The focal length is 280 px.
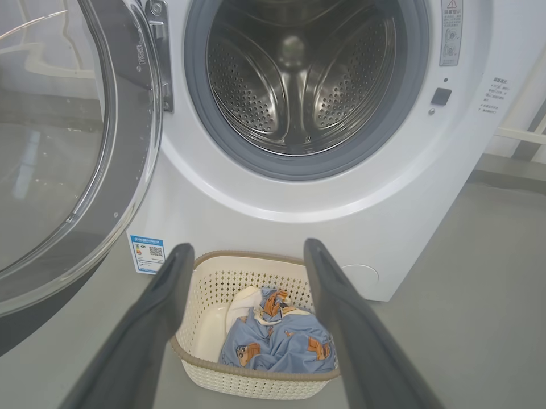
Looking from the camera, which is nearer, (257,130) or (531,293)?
(257,130)

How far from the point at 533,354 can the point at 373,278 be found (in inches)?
15.31

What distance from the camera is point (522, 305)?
71.6cm

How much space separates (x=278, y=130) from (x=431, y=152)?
23.9 cm

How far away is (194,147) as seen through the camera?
0.444m

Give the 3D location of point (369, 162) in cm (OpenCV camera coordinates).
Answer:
(15.3, -6.7, 45.6)

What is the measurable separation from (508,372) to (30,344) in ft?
2.951

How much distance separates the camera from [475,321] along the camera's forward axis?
65.6cm

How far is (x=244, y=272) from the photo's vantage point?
554 mm

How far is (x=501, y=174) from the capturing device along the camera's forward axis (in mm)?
1244

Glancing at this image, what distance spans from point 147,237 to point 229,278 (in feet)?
0.589

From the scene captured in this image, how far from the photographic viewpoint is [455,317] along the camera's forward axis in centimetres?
65.7

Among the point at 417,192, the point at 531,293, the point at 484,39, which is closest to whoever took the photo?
the point at 484,39

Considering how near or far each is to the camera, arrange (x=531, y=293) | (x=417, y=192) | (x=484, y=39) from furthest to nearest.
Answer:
(x=531, y=293) > (x=417, y=192) > (x=484, y=39)

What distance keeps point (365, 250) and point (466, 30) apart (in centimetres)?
36.7

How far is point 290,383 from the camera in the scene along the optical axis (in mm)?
372

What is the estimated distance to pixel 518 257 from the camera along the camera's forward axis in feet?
2.866

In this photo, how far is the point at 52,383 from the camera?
0.424 m

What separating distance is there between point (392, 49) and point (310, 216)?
27.9cm

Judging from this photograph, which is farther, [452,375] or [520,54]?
[452,375]

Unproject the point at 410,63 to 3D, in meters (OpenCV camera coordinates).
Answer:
(0.179, -0.184, 0.370)

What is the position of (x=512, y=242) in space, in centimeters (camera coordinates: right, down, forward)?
(77.4, 12.3, 93.8)

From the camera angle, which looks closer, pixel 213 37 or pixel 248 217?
pixel 213 37
